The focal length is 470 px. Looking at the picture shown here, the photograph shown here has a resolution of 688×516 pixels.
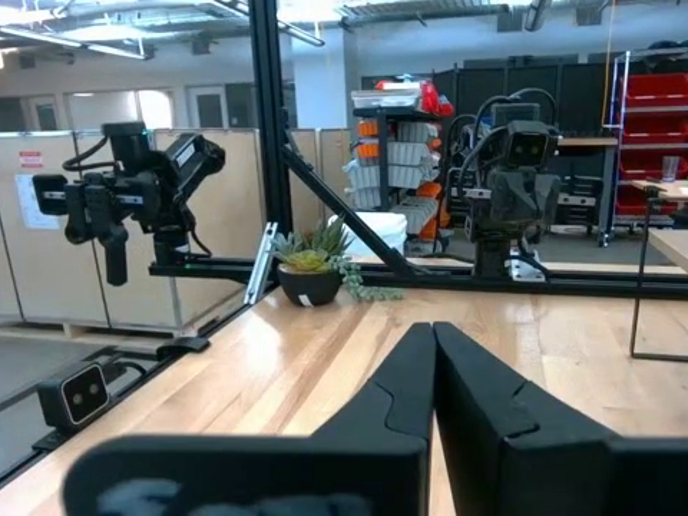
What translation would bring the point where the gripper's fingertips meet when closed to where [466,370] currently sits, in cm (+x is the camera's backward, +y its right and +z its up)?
(3.1, 0.1, 0.0)

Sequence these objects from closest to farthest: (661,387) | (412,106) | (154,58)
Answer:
(661,387) → (412,106) → (154,58)

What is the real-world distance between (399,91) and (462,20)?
8.584ft

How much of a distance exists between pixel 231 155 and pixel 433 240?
5.001 feet

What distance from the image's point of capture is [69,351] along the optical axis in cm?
253.5

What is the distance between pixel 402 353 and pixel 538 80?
446.3cm

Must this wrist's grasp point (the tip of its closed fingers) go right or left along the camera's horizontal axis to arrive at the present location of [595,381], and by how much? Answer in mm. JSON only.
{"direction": "right", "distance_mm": 237}

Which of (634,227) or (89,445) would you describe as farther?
(634,227)

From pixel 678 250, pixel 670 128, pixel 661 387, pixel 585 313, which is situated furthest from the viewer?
pixel 670 128

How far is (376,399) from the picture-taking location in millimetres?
68

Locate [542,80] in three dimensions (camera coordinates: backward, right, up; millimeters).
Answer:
(-3904, 1734, 1545)

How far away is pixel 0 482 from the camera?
0.38 metres

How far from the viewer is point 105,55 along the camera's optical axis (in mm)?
5045

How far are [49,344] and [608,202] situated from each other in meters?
4.19

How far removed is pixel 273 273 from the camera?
781mm

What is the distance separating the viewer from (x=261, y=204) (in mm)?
3208

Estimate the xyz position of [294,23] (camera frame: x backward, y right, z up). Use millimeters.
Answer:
(-5005, -517, 2498)

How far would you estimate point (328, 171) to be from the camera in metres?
3.98

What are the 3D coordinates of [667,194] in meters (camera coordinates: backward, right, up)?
(-2.127, 1.582, 0.312)

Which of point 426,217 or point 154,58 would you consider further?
point 154,58

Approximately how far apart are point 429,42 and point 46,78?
13.455 feet

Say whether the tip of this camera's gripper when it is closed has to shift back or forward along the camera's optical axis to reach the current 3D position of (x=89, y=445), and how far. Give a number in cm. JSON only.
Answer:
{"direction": "forward", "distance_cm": 30.8}

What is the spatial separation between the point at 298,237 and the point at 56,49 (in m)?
5.71

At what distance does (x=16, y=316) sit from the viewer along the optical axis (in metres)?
2.72

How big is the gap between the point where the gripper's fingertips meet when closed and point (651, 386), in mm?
447

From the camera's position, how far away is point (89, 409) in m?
0.44

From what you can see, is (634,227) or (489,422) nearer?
(489,422)
